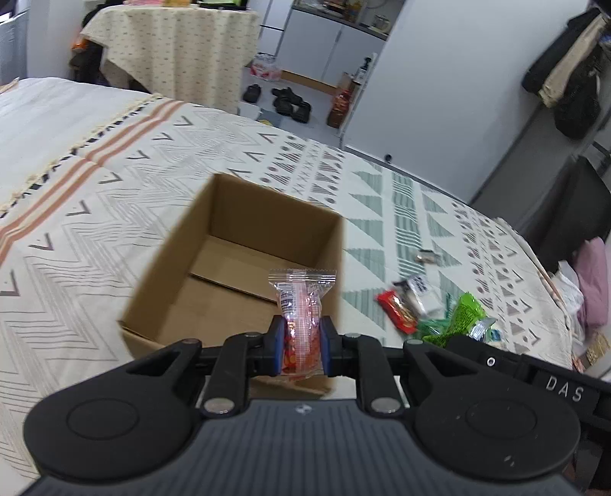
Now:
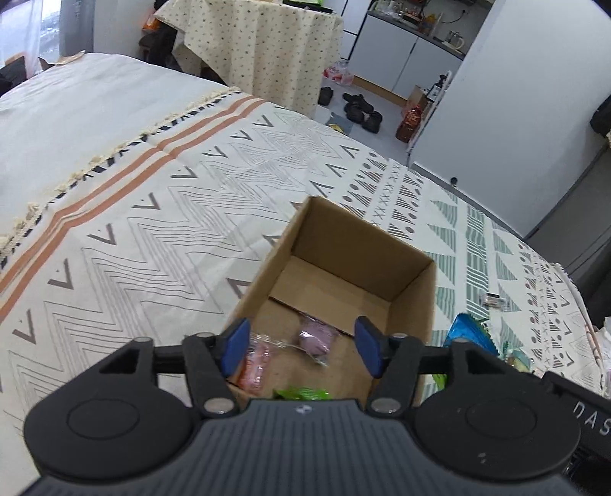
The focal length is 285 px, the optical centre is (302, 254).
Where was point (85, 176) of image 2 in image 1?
[24, 194]
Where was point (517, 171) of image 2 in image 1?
[451, 140]
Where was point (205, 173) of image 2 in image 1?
[129, 175]
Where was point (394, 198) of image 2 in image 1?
[313, 174]
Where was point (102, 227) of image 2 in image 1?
[41, 236]
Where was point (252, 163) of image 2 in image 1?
[173, 160]
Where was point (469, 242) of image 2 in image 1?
[396, 205]
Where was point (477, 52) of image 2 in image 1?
[399, 31]
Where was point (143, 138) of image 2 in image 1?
[73, 152]
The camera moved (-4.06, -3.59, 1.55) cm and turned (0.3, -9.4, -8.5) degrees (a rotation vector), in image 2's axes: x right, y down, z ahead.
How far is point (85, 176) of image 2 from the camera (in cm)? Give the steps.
Match in image 1: (24, 194)
Lens distortion: too large to triangulate
Estimated depth: about 33.2 cm
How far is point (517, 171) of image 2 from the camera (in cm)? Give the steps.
Match in image 1: (451, 140)
Lens distortion: too large to triangulate
Estimated depth: about 119.9 cm
